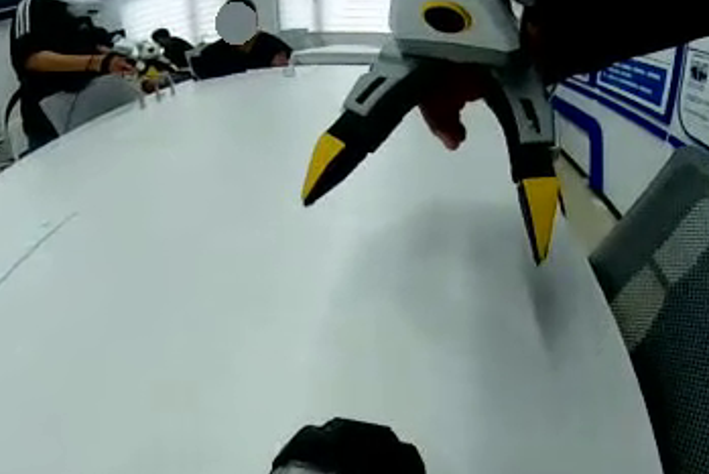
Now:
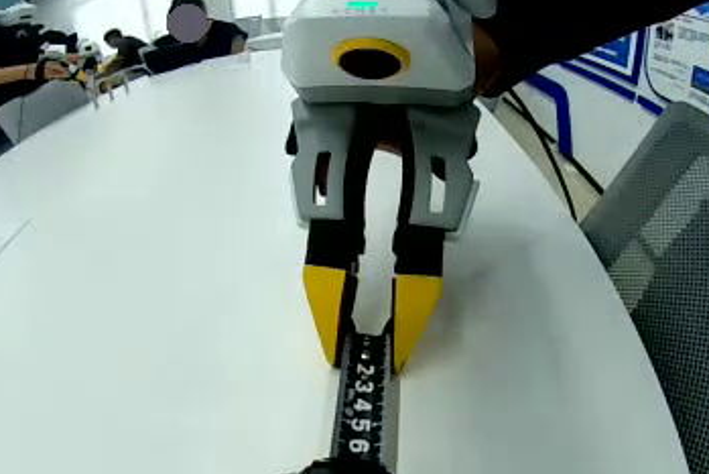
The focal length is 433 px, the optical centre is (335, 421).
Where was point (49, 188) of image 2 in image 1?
[98, 179]
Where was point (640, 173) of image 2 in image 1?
[647, 211]
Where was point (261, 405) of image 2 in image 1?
[288, 388]
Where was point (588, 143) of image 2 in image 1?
[618, 180]
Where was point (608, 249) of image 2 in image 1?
[612, 282]
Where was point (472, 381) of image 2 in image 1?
[472, 384]
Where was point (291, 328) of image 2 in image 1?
[319, 327]
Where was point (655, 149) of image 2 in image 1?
[663, 188]
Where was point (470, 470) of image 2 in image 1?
[463, 457]
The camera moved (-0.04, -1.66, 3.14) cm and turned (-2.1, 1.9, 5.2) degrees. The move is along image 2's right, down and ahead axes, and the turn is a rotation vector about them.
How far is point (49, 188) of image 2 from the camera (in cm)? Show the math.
Same point in image 1: (98, 179)
Lens distortion: too large to triangulate
Depth ≈ 44.0 cm
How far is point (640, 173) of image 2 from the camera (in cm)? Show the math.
Same point in image 1: (647, 211)
Lens distortion: too large to triangulate
Depth ≈ 23.1 cm
